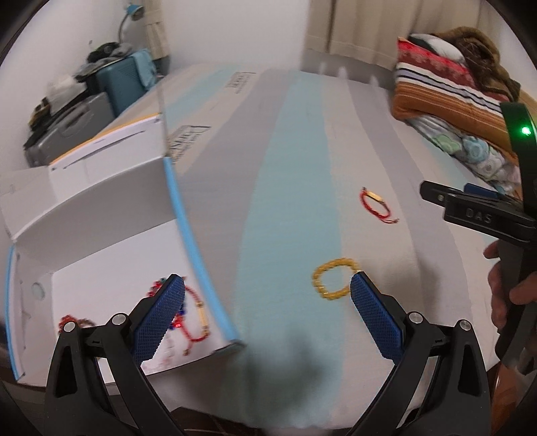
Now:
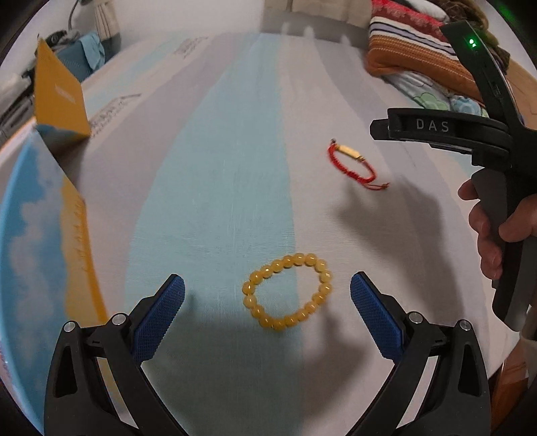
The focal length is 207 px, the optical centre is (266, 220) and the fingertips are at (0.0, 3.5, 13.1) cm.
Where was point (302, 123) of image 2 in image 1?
[342, 171]
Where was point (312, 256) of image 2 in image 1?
[351, 260]
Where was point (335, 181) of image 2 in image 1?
[364, 217]
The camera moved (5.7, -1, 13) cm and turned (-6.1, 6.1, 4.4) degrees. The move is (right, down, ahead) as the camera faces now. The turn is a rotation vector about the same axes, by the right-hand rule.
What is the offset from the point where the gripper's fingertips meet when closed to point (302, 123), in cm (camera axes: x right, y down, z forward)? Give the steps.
Same point in image 1: (342, 171)
Lens distortion: too large to triangulate
Estimated depth ~ 28.8 cm
Right of the camera ~ 5.4 cm
Down from the camera ~ -14.9 cm
Offset = (right, down, depth) - fingertips = (5.4, -14.9, 28.8) - (0.0, 3.5, 13.1) = (5.4, -18.4, 15.7) cm
Between the fingers? no
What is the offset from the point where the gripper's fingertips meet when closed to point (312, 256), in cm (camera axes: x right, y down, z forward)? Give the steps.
Same point in image 1: (351, 260)
Lens distortion: too large to triangulate
Estimated depth ~ 16.7 cm
Right of the camera = (x - centre x) * depth / focal length = (312 - 266) * 16.7 / 207 = 3.7 cm
Down from the camera = (y - centre y) * depth / focal length = (256 - 220) * 16.7 / 207 = 2.9 cm
Offset = (right, down, depth) - fingertips = (3.7, 2.9, 16.7) - (0.0, 3.5, 13.1) = (3.7, -0.6, 3.6) cm
Between the fingers? no
